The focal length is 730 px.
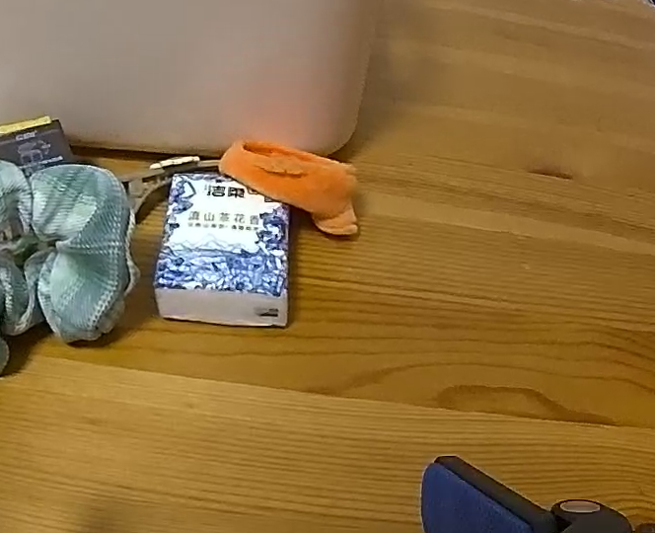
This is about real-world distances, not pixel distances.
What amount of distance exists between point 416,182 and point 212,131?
3.87 inches

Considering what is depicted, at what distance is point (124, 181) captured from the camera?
0.300 metres

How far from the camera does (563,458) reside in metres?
0.245

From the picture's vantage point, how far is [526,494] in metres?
0.233

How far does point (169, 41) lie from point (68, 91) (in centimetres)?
5.5

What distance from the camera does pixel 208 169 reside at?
325mm

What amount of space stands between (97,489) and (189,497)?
0.098 ft

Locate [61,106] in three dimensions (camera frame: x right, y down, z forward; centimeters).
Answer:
(-11.7, -7.3, 30.8)

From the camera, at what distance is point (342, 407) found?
9.85 inches

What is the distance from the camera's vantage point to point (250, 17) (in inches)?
10.78

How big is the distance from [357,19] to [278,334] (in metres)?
0.130

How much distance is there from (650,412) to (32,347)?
0.236m

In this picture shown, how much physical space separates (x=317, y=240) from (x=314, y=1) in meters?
0.098

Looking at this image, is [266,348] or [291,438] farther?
[266,348]

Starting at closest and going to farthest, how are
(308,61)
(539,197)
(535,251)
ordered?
(308,61), (535,251), (539,197)

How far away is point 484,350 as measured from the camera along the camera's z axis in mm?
276

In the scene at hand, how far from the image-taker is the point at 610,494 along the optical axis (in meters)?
0.236

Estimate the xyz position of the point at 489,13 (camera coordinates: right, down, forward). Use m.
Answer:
(0.121, -0.180, 0.499)

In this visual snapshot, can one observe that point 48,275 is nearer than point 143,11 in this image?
Yes

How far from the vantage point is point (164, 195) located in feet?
1.047

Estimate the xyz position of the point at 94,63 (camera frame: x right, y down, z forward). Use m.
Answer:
(-0.096, -0.086, 0.289)

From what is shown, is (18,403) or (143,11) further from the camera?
(143,11)

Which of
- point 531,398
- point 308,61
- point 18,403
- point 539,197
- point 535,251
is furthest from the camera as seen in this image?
point 539,197
